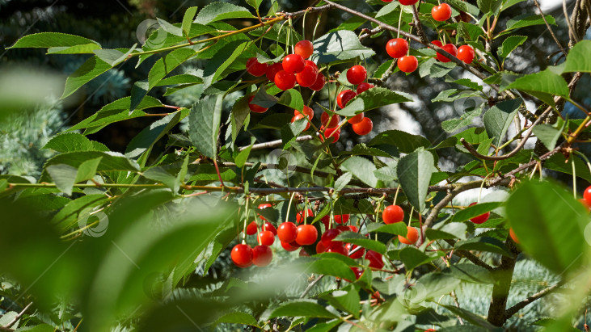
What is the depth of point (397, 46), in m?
1.493
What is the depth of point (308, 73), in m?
1.429
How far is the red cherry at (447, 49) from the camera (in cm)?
152.8
